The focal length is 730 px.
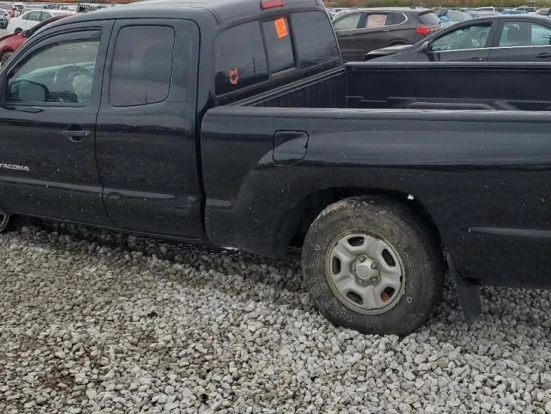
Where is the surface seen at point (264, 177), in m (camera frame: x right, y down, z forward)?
(-0.06, -0.17, 4.12)

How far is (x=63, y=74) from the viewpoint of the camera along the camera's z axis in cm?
501

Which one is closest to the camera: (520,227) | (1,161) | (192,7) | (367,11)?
(520,227)

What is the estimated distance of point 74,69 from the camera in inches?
194

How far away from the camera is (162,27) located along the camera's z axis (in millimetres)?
4495

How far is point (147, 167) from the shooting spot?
4568mm

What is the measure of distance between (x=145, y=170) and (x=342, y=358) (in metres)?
1.71

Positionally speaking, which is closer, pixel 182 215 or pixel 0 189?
pixel 182 215

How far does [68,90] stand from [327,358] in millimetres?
2531

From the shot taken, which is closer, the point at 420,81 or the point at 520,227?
the point at 520,227

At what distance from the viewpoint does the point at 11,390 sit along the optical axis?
3697 millimetres

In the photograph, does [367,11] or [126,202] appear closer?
[126,202]

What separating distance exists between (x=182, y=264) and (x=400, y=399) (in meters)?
2.17

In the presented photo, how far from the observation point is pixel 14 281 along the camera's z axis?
196 inches

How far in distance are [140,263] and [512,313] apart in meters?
2.56

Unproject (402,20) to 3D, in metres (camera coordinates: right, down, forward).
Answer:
(2.90, -4.26, 16.40)

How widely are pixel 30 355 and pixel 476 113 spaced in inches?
105

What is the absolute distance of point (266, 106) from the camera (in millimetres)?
4456

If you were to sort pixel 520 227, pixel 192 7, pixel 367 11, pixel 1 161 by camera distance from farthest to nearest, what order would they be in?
pixel 367 11 → pixel 1 161 → pixel 192 7 → pixel 520 227

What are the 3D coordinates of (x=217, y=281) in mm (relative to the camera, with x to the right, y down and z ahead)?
(-385, 497, 4910)

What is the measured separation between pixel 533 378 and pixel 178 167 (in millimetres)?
2309

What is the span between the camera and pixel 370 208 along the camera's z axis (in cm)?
389

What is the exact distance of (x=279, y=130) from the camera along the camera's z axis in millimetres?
4011
